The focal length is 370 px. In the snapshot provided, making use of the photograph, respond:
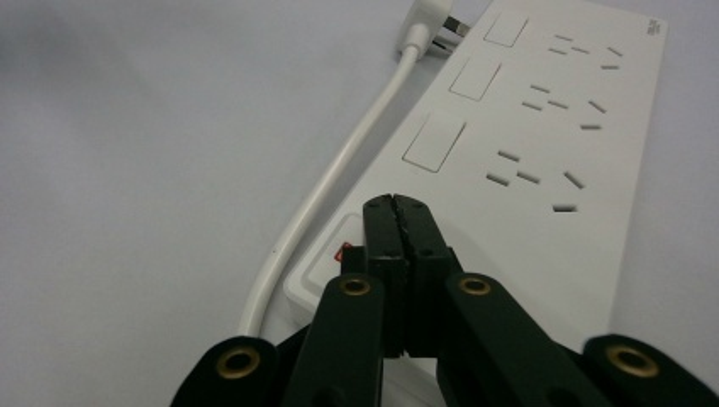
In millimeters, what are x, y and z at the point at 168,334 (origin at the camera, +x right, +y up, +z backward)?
(-64, -44, -123)

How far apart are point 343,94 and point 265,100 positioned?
0.040 metres

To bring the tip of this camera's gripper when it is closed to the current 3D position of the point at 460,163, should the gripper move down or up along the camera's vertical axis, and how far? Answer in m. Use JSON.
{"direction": "up", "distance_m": 0.021}

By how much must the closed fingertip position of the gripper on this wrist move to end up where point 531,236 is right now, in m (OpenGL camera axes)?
(0.045, -0.004, -0.003)

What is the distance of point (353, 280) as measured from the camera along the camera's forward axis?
0.234 ft

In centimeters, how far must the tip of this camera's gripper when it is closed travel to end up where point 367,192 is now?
1.7

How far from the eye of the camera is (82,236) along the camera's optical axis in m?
0.144

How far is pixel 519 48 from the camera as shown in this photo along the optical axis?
17.2 centimetres

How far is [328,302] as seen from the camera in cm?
6.5

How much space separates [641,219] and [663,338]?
48mm

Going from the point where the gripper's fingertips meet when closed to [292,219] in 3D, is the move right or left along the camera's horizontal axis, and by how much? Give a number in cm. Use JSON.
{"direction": "left", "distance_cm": 3.3}

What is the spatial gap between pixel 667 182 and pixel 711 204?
17 mm

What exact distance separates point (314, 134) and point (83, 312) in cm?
11.4

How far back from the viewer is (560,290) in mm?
105

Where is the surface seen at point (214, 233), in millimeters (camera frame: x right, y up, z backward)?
(-57, -12, -145)

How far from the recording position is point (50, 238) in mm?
144

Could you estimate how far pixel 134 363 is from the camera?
4.63 inches

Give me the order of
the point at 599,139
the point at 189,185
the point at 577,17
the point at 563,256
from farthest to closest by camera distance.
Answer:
the point at 577,17
the point at 189,185
the point at 599,139
the point at 563,256

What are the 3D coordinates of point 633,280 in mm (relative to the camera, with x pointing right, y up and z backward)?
(99, -28, -133)

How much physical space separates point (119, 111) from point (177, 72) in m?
0.038

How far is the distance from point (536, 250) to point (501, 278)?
16mm

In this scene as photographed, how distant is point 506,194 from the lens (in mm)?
124

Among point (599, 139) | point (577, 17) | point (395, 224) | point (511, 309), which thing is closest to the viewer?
point (511, 309)

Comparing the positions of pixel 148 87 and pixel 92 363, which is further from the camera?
pixel 148 87

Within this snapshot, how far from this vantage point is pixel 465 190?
0.125 meters

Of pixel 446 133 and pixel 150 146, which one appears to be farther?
pixel 150 146

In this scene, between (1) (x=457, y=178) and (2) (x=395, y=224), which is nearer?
(2) (x=395, y=224)
